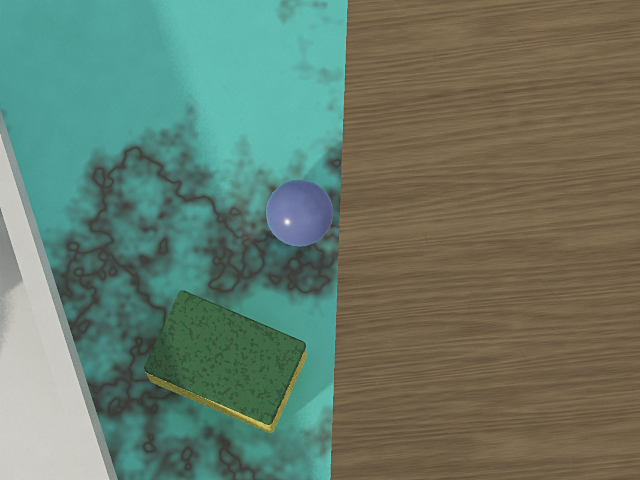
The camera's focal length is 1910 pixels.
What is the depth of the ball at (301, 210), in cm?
121.5
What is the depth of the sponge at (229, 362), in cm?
117.5
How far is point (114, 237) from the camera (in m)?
1.24
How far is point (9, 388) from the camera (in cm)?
121.0
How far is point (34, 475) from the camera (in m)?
1.20
